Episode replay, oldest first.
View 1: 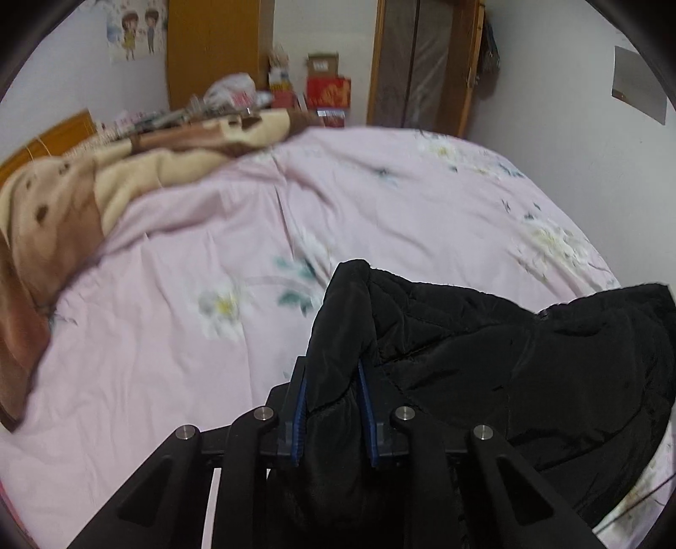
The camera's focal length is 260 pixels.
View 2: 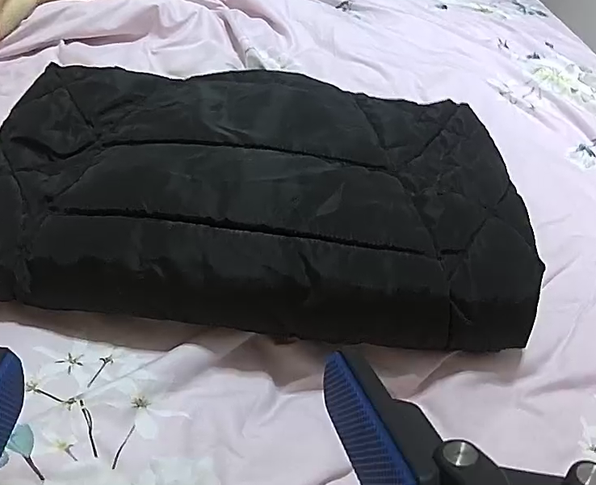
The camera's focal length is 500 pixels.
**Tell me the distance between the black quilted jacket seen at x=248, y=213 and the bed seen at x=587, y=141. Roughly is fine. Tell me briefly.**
It's about 63 cm.

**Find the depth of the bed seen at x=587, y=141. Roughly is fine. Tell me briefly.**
Estimated at 71 cm.

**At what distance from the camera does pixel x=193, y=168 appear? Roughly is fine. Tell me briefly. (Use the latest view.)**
Looks like 41 cm.

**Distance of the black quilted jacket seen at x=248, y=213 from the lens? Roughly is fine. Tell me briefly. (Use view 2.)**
It's roughly 39 cm from the lens.

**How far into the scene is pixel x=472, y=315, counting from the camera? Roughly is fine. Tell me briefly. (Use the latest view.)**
Pixel x=472, y=315 sits about 38 cm away.

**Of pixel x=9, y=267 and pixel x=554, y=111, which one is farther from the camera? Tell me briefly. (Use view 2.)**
That's pixel x=554, y=111.

